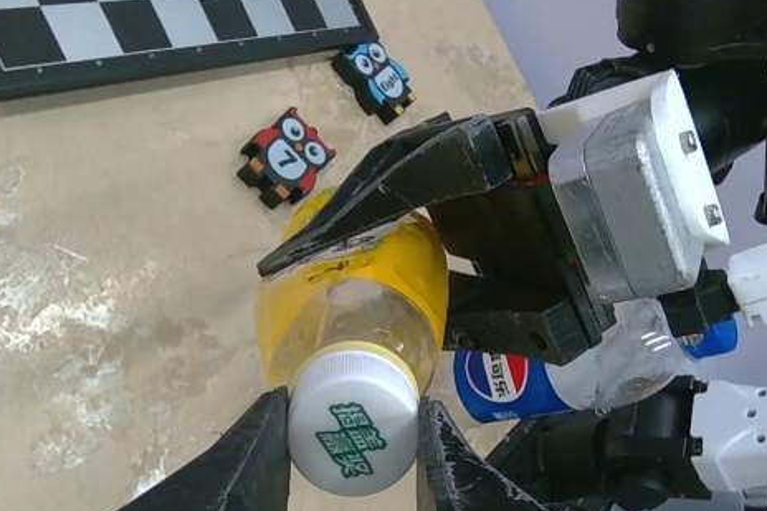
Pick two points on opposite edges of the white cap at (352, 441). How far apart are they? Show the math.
True size ≈ 3.5 cm
Edges: (350, 495), (356, 345)
Size in pixels = √((356 - 350)² + (495 - 345)²) = 150 px
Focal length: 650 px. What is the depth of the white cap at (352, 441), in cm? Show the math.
Depth = focal length · true size / size in pixels = 650 · 3.5 / 150 = 15.2 cm
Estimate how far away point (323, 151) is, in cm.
48.0
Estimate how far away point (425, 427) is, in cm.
12.2
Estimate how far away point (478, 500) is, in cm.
8.4
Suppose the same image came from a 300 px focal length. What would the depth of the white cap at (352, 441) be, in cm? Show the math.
Depth = focal length · true size / size in pixels = 300 · 3.5 / 150 = 7.0 cm
